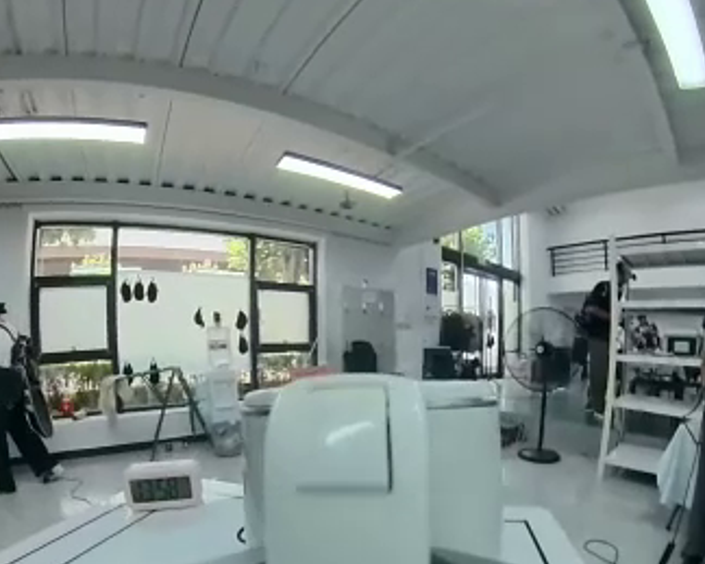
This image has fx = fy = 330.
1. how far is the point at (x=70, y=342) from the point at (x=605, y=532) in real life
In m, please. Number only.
5.09
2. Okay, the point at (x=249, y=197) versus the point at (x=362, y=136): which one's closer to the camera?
point at (x=362, y=136)
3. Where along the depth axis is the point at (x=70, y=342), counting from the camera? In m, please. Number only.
3.05
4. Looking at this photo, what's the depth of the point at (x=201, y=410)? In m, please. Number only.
3.27
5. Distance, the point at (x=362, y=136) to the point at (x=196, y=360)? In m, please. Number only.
3.06
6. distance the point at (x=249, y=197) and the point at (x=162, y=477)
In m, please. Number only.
3.95
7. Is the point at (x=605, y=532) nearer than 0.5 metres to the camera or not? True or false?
false
